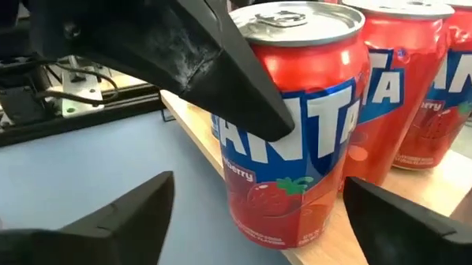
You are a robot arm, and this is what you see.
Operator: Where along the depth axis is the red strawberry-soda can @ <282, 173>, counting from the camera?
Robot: 10 cm
